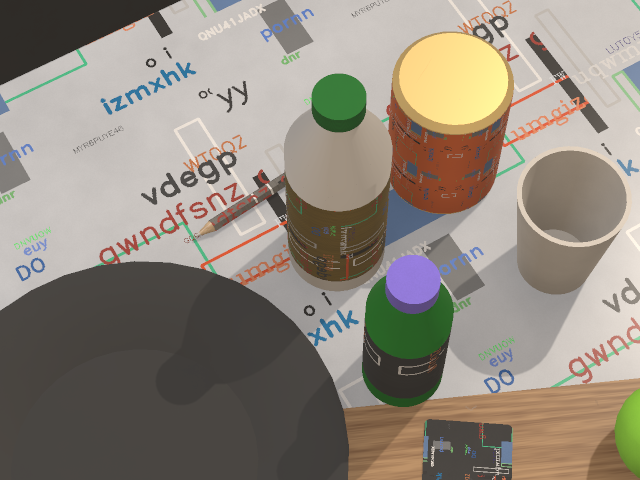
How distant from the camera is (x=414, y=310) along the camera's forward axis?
0.827m

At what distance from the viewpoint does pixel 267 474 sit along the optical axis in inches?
35.69

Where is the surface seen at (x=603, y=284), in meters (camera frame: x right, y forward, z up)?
(0.183, 0.970, -0.029)

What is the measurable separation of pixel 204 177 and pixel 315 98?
205mm

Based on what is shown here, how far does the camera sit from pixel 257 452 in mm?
915

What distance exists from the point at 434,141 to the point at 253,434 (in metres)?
0.209

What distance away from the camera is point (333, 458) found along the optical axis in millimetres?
900

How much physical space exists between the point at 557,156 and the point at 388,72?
17.3 centimetres

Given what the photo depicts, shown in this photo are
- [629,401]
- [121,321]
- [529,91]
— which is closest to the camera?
[629,401]

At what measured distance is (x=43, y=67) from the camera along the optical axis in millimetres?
1046

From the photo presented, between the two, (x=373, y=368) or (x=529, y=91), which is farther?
(x=529, y=91)

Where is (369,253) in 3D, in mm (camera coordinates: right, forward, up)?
(31, 936, -8)

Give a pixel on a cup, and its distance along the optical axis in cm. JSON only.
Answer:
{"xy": [568, 212], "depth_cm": 96.6}

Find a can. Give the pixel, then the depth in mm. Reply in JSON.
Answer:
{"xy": [448, 120], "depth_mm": 898}

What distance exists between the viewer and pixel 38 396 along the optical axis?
0.931 metres

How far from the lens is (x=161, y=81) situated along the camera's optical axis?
3.415 feet

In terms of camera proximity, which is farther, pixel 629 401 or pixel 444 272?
pixel 444 272

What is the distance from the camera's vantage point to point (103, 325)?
947 millimetres

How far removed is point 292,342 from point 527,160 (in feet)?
0.690
